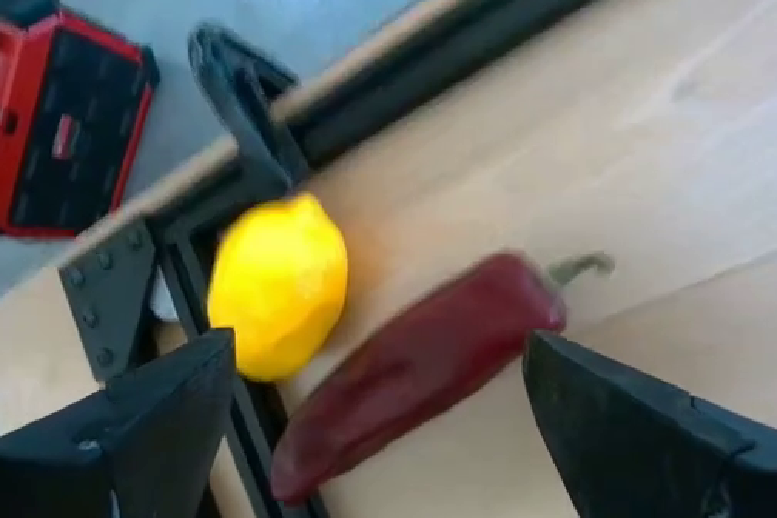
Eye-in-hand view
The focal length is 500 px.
Q1. With x increasing rightward in the image, would sorting the list [the yellow lemon, the long dark red chili located at [418, 369]] by ascending x leave it unchanged?
A1. yes

Q2. Shifting the yellow lemon which way, right or left in the camera view, would widen the horizontal gap between it and the long dark red chili located at [418, 369]?
A2. left

